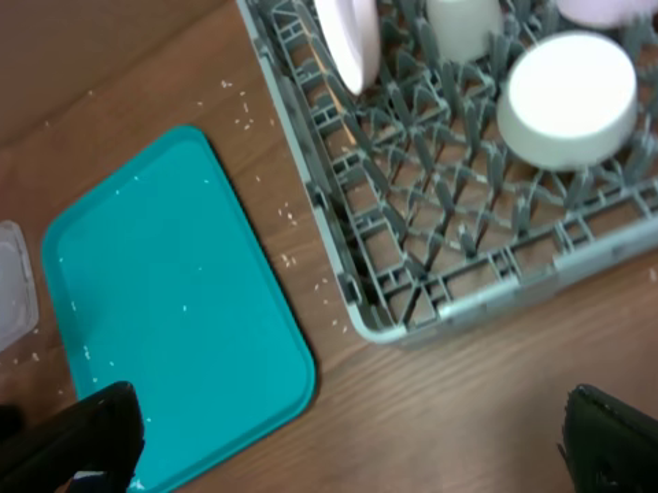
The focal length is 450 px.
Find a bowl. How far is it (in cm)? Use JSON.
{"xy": [568, 100], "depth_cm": 37.6}
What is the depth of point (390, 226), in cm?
47.3
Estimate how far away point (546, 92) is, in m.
0.383
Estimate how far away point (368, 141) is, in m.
0.505
